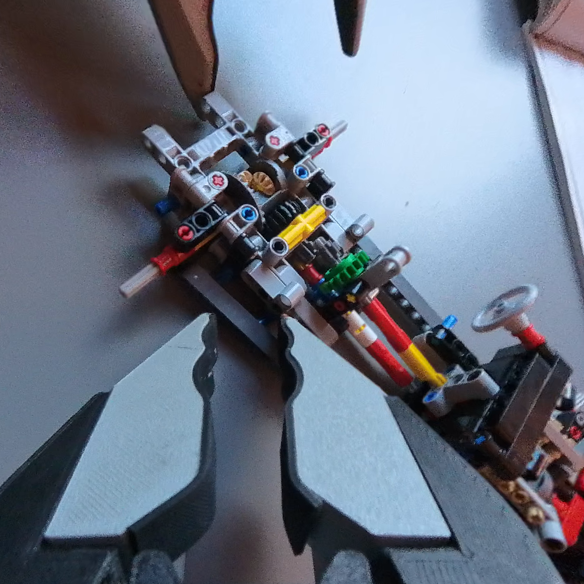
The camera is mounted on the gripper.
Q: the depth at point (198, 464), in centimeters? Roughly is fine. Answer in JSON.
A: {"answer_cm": 7}
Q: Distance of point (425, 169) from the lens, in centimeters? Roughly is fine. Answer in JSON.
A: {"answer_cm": 24}
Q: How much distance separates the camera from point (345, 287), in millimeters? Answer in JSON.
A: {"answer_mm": 152}
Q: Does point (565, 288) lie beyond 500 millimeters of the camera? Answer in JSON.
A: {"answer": false}
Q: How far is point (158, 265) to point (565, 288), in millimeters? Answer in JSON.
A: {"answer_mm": 240}
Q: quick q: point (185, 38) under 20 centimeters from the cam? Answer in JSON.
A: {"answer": true}
